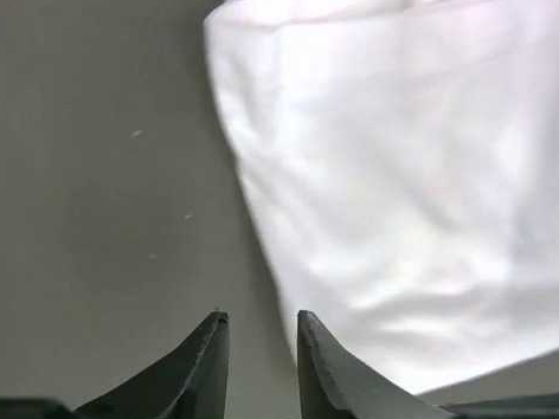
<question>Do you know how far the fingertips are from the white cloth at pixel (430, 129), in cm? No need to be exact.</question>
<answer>approx. 13 cm</answer>
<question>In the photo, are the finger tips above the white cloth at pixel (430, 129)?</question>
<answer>no</answer>
